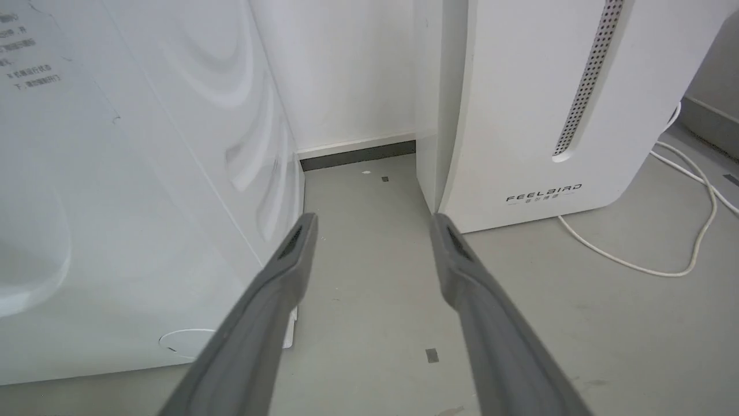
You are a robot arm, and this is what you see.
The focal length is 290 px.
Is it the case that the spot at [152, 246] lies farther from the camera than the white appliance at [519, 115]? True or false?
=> False
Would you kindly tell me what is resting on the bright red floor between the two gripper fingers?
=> The floor is grey, not red.
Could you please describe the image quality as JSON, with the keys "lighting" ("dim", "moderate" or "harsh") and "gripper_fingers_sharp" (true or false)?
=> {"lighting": "moderate", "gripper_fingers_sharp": false}
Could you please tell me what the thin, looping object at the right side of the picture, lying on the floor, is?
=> It is a white cable.
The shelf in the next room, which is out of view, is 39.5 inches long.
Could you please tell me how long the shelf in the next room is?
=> The shelf in the next room is 39.5 inches long.
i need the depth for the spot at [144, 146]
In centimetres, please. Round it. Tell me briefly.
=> The spot at [144, 146] sits about 20 cm away.
